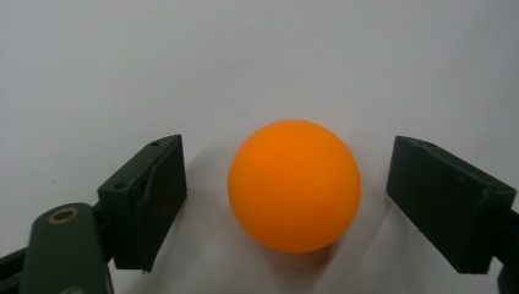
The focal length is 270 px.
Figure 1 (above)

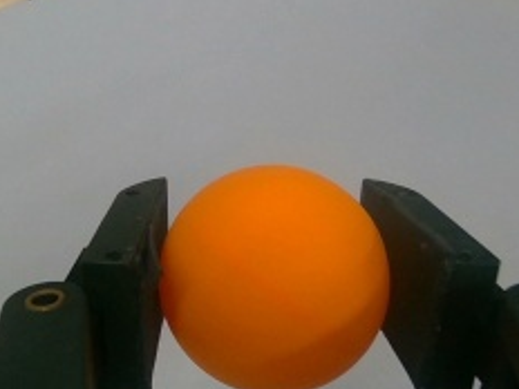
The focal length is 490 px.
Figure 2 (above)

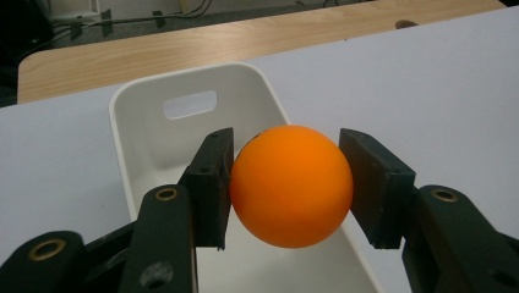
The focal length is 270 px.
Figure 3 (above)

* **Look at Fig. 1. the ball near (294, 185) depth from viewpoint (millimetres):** 68
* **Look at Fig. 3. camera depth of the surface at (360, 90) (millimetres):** 324
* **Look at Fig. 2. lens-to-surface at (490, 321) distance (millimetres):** 78
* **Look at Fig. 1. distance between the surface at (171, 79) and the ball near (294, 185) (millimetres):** 89
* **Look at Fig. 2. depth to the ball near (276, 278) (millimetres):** 80
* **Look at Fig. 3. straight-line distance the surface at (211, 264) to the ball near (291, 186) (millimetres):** 161
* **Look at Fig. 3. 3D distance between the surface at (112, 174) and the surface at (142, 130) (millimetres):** 77
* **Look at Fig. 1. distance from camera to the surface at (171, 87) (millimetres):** 125
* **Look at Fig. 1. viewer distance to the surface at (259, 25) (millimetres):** 146
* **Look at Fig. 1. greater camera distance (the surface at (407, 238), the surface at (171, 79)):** surface at (171, 79)
